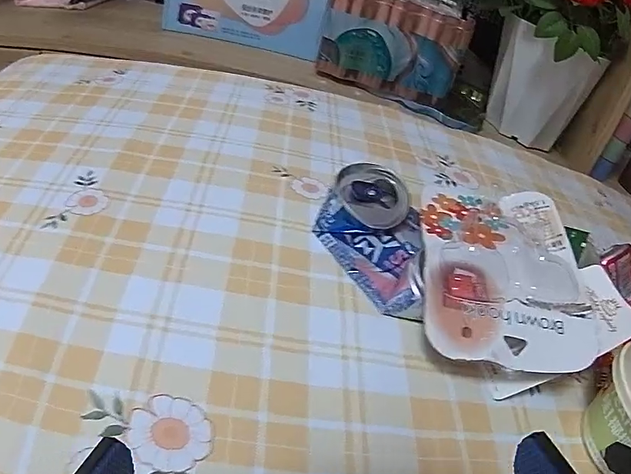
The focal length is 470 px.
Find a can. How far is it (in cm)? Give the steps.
Location: (372, 191)
Endpoints: (346, 167), (401, 222)
Size in the image = √((401 − 346)² + (222 − 167)²) = 78 px
Actual size ≈ 5.5 cm
Distance from the camera = focal length × actual size ÷ size in the image = 470 × 5.5 ÷ 78 = 33.1 cm
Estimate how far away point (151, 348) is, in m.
0.227
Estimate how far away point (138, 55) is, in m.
0.595
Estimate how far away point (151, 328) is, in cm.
23.6
